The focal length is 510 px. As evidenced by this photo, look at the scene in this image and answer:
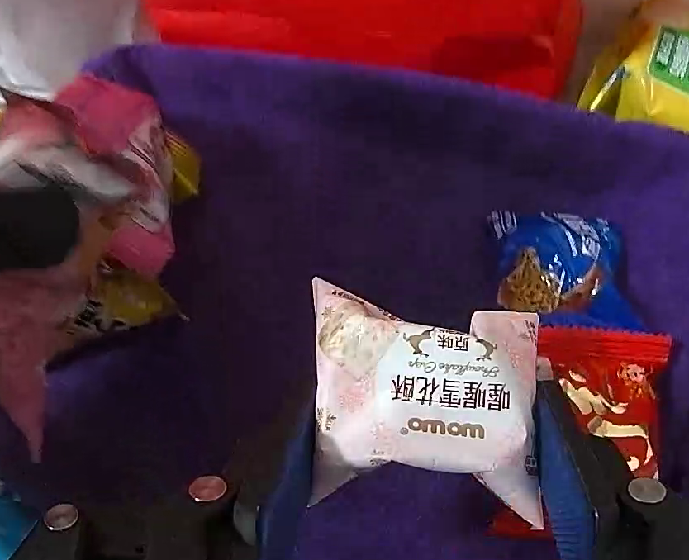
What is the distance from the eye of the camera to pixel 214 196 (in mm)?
222

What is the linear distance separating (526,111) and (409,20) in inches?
2.32

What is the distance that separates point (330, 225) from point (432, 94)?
0.220 ft

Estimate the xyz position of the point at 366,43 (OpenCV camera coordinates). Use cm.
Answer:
(0.7, -10.0, 20.1)

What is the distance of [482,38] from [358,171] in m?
0.075

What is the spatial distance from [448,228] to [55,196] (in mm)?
138

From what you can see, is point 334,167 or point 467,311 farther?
point 334,167

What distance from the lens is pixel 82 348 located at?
192 mm

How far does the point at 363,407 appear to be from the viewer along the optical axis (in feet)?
0.334

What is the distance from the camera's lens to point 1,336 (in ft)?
0.352

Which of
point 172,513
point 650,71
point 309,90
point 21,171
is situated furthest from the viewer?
point 309,90

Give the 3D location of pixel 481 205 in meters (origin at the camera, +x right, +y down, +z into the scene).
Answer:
(0.053, -0.029, 0.192)

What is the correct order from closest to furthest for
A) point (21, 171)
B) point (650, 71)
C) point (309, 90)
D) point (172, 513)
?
point (172, 513), point (21, 171), point (650, 71), point (309, 90)

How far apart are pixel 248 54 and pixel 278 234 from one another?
0.093m

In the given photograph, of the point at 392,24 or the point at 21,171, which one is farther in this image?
the point at 392,24

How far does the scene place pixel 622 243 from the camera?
0.168 meters

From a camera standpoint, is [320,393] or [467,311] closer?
[320,393]

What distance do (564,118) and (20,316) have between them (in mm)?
192

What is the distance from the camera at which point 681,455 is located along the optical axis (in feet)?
0.420

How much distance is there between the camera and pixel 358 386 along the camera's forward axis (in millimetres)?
104

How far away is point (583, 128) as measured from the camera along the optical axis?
17.3 centimetres

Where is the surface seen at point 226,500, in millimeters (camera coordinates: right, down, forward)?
(-20, 36, 77)

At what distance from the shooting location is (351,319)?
0.366ft
